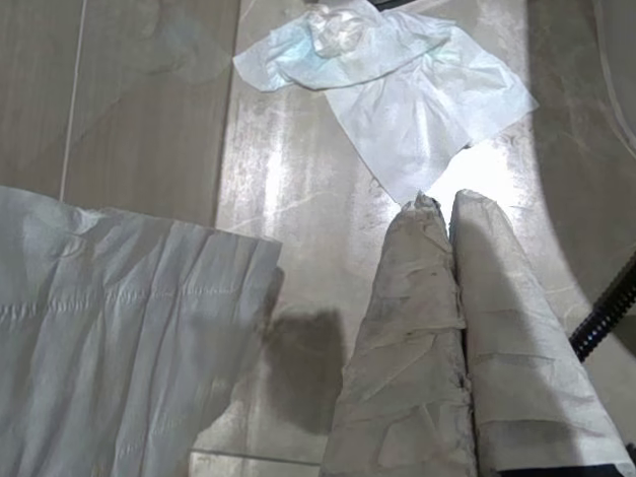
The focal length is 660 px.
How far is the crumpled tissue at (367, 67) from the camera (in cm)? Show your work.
Physical span ≈ 19.9 cm
Endpoints: (302, 15), (469, 147)
Apparent span = √((469 − 302)² + (147 − 15)²) = 213 px
Depth = focal length × physical span / apparent span = 660 × 19.9 / 213 = 61.7 cm
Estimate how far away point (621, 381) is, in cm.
61.2
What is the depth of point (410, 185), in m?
0.615
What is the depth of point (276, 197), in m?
0.619
